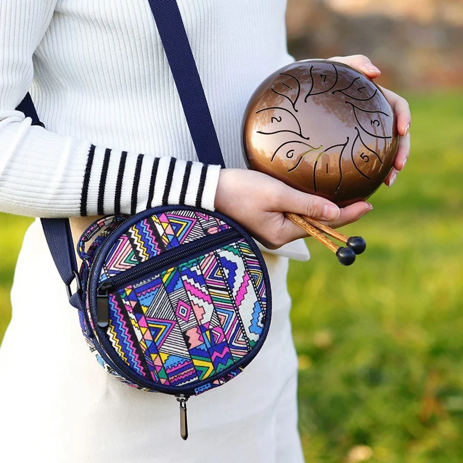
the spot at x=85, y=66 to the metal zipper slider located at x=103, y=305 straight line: 24 cm
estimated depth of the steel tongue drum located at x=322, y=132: 100 cm
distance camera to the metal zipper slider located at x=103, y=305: 96 cm
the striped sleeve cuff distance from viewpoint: 99 cm
